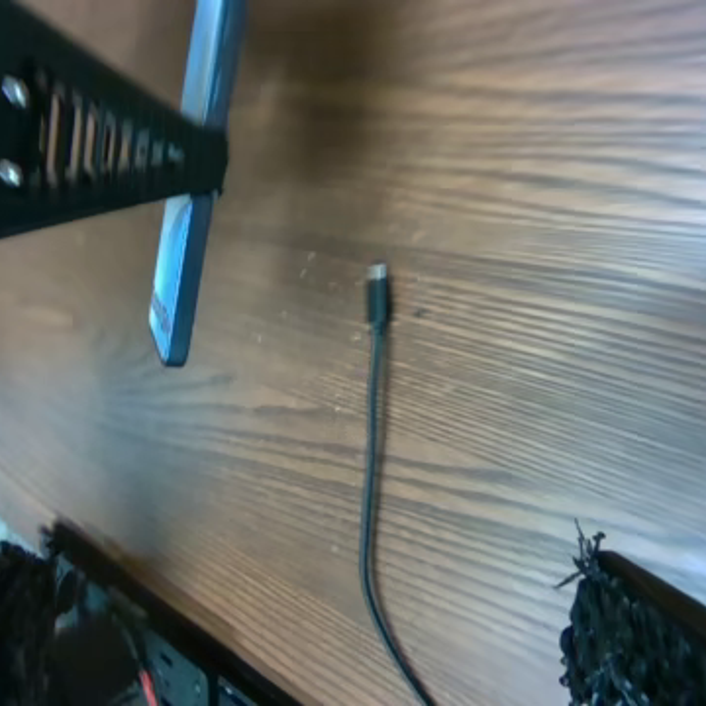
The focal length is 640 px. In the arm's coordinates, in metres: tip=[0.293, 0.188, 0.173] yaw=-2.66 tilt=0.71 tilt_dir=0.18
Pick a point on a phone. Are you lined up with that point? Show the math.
Phone: pixel (187, 216)
Where the gripper would land if lowered straight down: (639, 358)
Offset right in the image ~ -0.123 m
Offset up in the image ~ 0.051 m
Image right, in the arm's axes = (cos(yaw), sin(yaw)) = (cos(-2.66), sin(-2.66)) = (-0.886, -0.463)
Image up, in the arm's axes = (-sin(yaw), cos(yaw)) = (0.463, -0.886)
Move = offset right * image right + offset up * image up = -0.123 * (-0.886, -0.463) + 0.051 * (0.463, -0.886) = (0.133, 0.012) m
New position = tip + move = (0.293, 0.188) + (0.133, 0.012) = (0.426, 0.200) m
Distance to move = sqrt(0.133**2 + 0.012**2) = 0.134 m
Lined up (within 0.02 m)? 0.134 >= 0.02, so no
